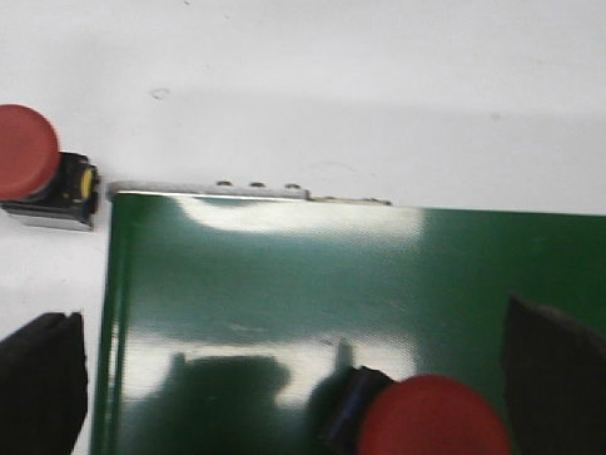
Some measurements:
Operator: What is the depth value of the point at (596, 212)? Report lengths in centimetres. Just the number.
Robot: 32.6
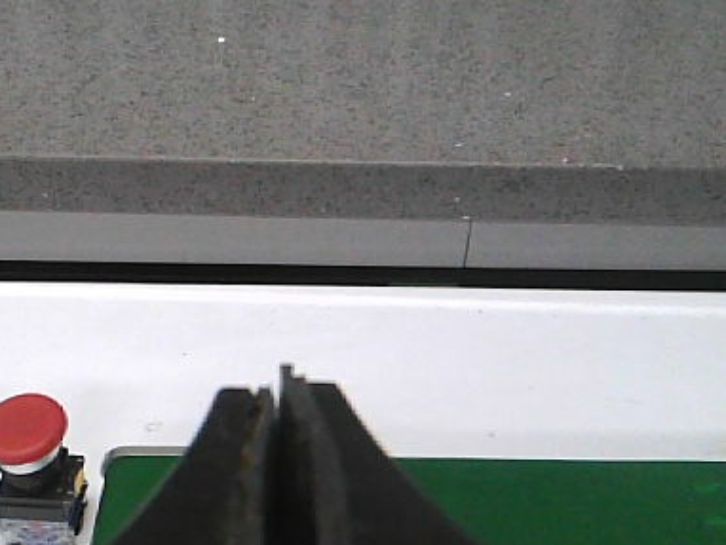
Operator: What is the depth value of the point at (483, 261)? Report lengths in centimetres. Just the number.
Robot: 59.7
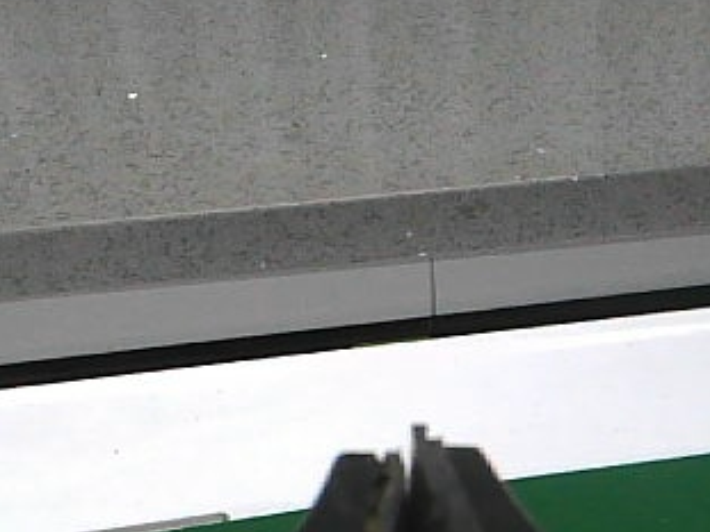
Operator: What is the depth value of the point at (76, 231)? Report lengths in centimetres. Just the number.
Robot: 56.8
